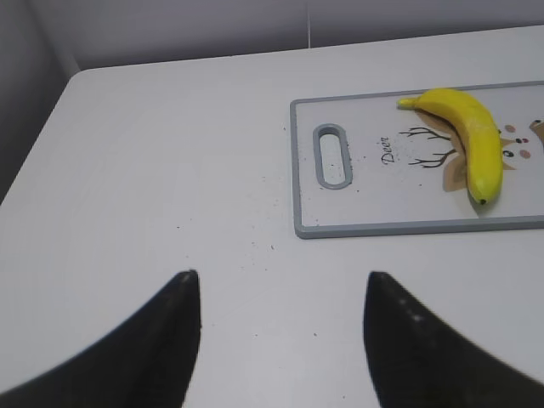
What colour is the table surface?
The table surface is white.
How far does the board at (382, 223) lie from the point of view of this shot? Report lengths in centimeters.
42
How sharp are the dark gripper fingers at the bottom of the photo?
Blurry and out of focus
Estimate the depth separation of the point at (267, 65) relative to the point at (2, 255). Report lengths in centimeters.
20
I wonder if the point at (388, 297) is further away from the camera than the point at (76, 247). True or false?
false
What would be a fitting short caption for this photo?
Banana on a deer-print cutting board
